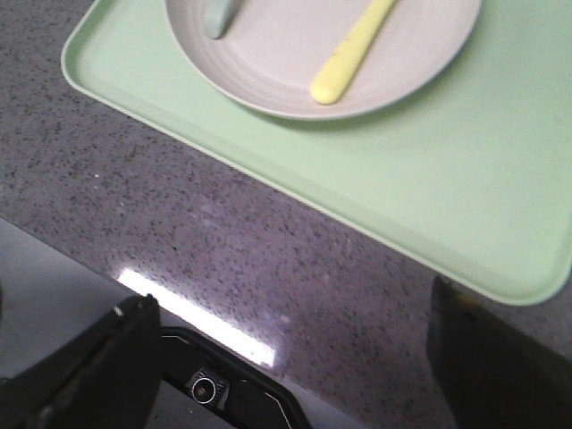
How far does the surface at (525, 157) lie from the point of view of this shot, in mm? 293 millimetres.
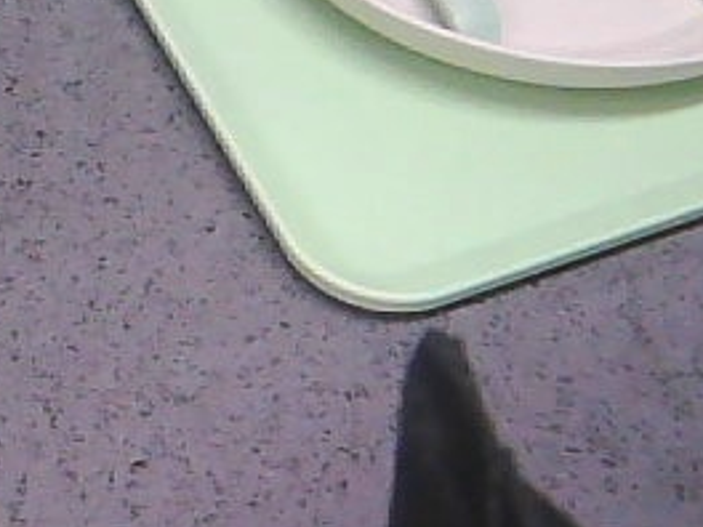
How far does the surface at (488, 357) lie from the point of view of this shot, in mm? 378 millimetres.
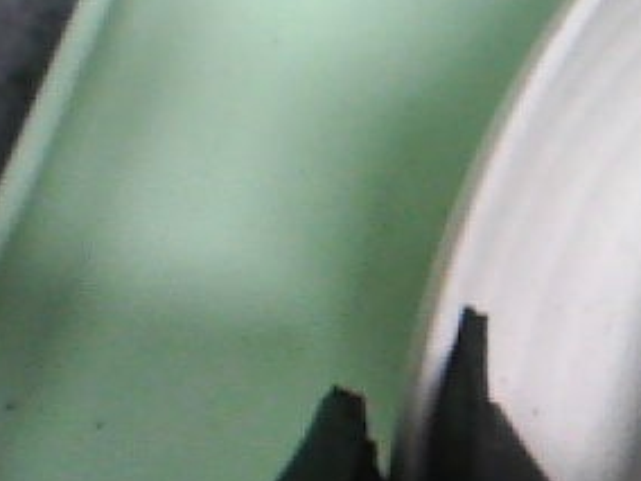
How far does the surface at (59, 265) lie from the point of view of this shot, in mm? 139 millimetres.
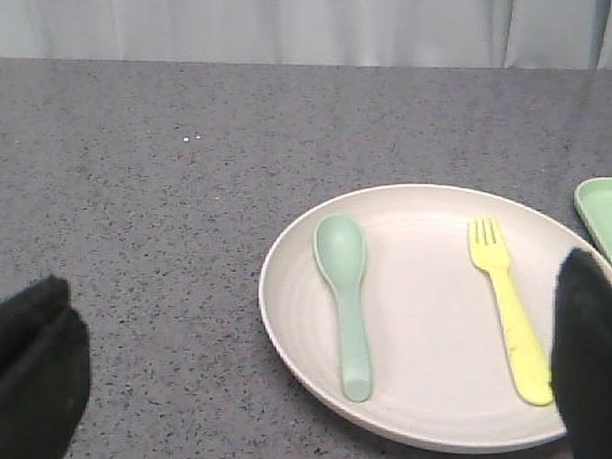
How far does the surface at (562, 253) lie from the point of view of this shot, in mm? 448 millimetres.
